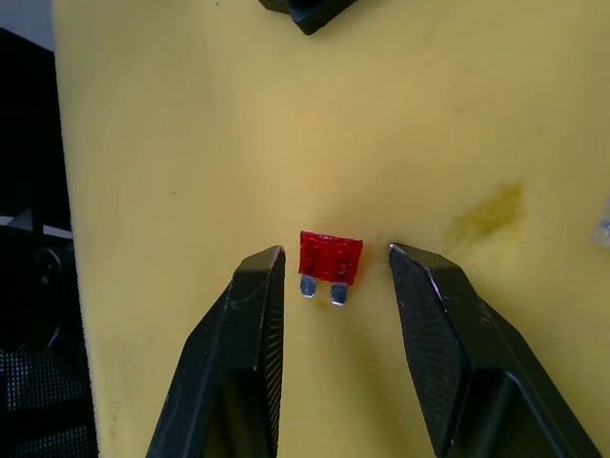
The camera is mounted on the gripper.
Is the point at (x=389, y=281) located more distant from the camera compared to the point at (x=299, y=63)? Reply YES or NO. NO.
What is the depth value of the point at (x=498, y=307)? ~0.082 meters.
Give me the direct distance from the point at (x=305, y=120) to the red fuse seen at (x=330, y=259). ~0.043 meters.
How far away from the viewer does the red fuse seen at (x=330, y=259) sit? ~0.099 meters.
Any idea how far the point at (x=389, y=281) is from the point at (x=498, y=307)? ~0.025 meters.
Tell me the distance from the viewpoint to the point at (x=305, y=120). ~0.113 meters.
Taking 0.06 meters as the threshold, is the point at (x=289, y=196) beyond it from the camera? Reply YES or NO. YES.
